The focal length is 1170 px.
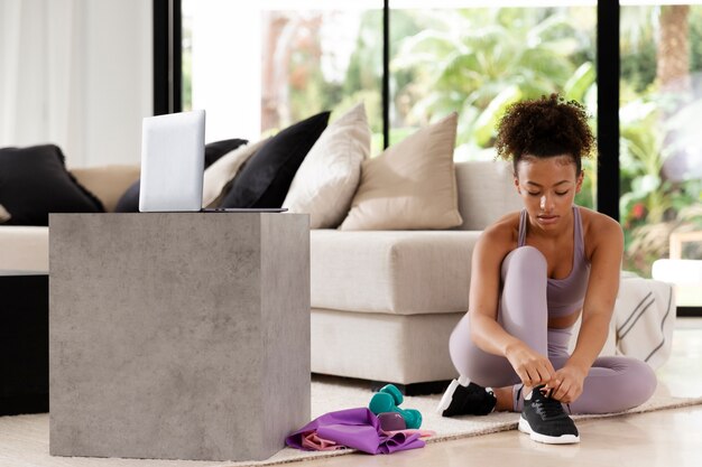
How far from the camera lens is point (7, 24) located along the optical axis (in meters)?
7.46

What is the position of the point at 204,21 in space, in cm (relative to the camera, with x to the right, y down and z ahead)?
(-87, -126, 700)

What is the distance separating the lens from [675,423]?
3.03 m

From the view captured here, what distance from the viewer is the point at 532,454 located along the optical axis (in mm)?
2613

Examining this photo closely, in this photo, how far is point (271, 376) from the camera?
99.7 inches

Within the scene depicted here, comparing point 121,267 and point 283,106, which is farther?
point 283,106

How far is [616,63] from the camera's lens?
6.04 metres

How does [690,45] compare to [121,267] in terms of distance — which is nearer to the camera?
[121,267]

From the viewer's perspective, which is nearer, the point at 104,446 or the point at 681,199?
the point at 104,446

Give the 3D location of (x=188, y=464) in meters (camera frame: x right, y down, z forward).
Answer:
(-0.34, 0.49, 2.47)

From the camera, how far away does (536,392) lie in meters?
2.77

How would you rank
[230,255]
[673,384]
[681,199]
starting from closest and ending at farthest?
1. [230,255]
2. [673,384]
3. [681,199]

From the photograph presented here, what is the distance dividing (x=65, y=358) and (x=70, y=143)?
498cm

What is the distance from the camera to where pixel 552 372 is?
2662 mm

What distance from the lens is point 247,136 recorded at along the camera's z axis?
682 cm

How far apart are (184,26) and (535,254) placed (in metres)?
4.65

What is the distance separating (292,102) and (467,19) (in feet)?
3.62

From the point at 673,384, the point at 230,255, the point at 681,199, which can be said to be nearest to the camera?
the point at 230,255

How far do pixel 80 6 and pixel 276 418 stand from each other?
531 centimetres

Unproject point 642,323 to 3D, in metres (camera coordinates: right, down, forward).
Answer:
(0.99, 0.31, 4.00)

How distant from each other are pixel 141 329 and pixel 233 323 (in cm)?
21

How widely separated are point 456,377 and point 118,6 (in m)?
4.43

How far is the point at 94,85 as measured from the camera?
7316mm
